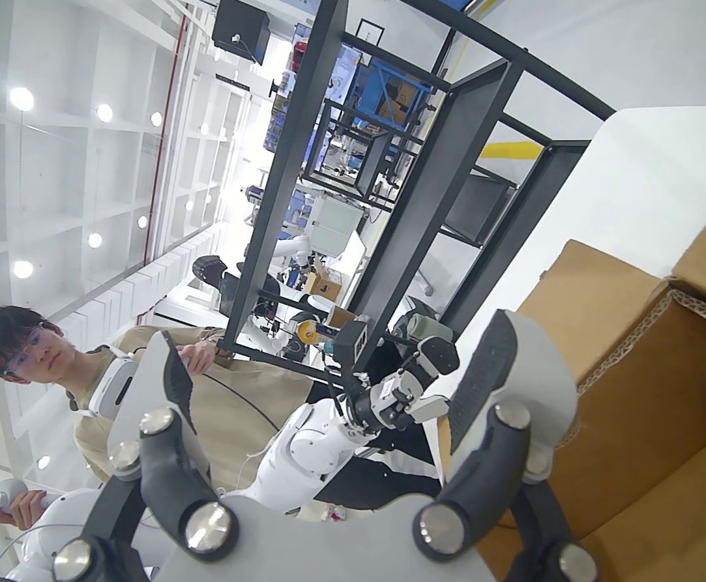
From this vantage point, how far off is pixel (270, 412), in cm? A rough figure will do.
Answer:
84
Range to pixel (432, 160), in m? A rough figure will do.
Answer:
0.80
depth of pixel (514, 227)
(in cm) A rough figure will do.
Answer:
96
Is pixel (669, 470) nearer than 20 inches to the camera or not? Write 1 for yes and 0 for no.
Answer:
1
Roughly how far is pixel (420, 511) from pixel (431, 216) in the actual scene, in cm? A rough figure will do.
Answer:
64
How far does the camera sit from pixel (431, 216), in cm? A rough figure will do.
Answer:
65
